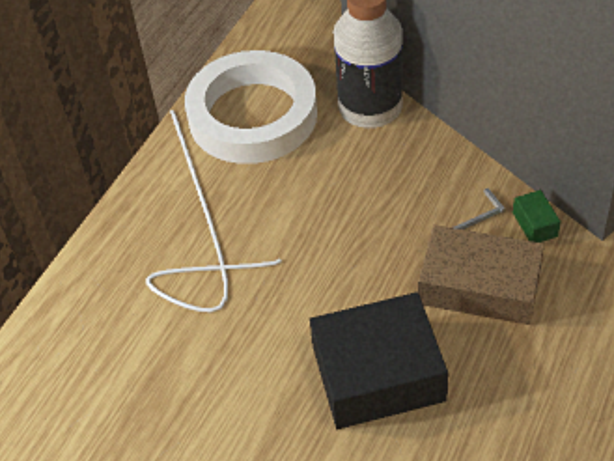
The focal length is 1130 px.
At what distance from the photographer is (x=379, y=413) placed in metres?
0.77

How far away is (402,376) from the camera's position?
0.75 metres

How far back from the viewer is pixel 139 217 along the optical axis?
0.90 meters

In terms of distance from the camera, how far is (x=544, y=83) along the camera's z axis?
2.622 feet

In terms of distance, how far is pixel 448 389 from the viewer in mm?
782

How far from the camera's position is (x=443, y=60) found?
0.89m

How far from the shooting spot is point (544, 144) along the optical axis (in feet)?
2.76

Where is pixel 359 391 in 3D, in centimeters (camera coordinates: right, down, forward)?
(3.4, 10.5, 74.1)

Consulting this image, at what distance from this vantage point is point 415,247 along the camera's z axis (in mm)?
860

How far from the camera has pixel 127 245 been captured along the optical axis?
881mm
